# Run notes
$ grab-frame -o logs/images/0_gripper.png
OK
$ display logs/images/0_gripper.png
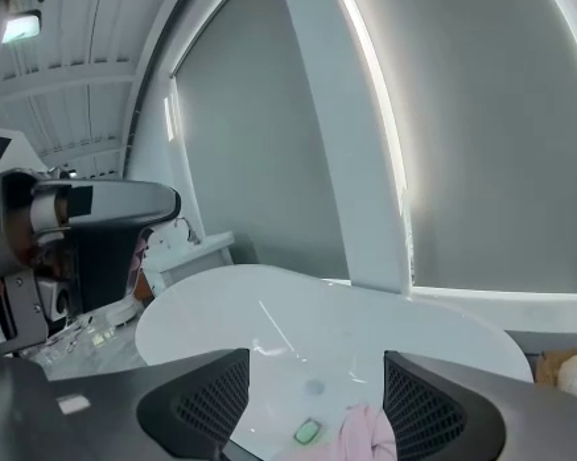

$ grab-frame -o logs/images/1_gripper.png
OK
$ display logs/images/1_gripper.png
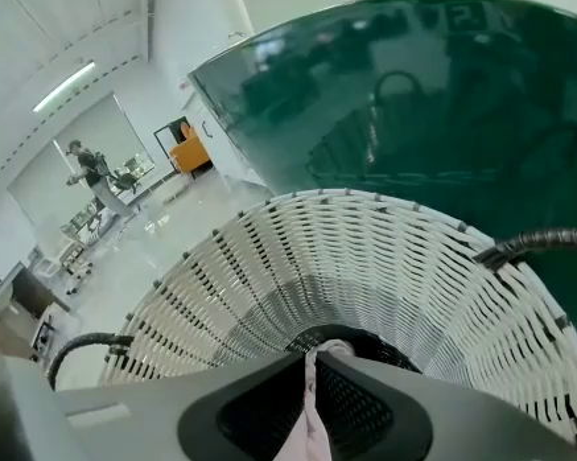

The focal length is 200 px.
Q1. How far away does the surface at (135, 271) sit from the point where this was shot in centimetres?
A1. 140.2 cm

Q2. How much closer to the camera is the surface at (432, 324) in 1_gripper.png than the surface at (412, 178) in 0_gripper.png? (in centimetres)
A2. 47.2 cm

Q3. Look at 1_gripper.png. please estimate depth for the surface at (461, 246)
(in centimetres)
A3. 11.1 cm

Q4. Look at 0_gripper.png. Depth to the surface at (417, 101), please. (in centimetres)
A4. 56.0 cm

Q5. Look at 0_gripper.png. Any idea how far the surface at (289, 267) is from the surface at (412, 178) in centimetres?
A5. 83.6 cm

